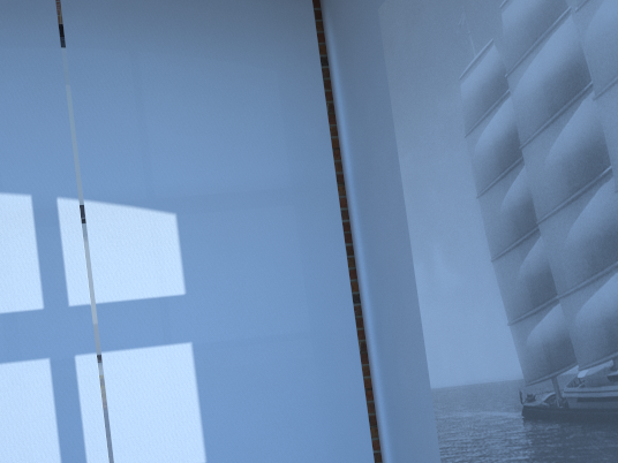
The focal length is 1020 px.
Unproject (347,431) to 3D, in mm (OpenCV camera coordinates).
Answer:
(204, 1044, 5308)

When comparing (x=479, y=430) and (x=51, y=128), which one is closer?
(x=479, y=430)

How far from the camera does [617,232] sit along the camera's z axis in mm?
3238

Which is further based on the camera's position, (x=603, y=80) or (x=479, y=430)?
(x=479, y=430)

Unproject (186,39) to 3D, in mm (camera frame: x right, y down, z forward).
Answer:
(-651, -1009, 5475)

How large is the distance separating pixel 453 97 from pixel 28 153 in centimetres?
218

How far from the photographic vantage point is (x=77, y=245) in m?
5.11

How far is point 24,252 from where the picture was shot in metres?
5.04

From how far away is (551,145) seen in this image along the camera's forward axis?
3.57 meters

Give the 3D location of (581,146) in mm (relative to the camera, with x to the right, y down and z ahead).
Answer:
(866, -265, 3399)

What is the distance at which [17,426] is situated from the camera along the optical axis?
4.87 meters

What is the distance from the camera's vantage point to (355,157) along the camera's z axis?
5.45 meters

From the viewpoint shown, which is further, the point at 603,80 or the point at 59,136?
the point at 59,136

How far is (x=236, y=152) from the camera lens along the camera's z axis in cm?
543

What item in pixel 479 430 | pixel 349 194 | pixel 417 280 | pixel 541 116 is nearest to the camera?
pixel 541 116

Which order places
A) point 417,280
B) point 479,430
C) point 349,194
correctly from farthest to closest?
1. point 349,194
2. point 417,280
3. point 479,430

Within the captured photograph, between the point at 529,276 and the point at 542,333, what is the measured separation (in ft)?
0.69

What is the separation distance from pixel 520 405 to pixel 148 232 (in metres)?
2.20

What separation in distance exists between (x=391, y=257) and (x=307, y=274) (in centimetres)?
55

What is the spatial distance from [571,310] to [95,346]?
250 cm

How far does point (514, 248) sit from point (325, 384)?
1765 mm

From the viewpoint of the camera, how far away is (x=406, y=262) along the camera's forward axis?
4883 millimetres

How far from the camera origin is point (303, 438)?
17.2ft
